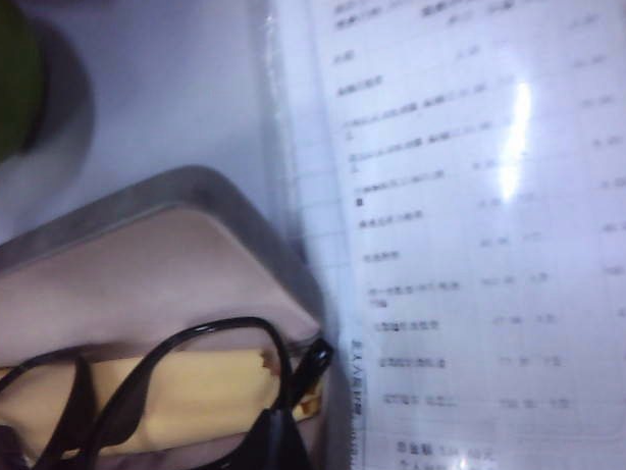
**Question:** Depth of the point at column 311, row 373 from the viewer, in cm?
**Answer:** The depth is 13.1 cm.

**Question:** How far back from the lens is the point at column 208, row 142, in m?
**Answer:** Maybe 0.167 m.

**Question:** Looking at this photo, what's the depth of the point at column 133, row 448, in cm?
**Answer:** Depth: 14.8 cm.

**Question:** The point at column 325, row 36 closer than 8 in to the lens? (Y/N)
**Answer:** Y

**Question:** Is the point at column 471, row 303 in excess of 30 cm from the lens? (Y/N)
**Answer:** N

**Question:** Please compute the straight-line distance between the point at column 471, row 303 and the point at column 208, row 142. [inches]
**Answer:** 4.1 in

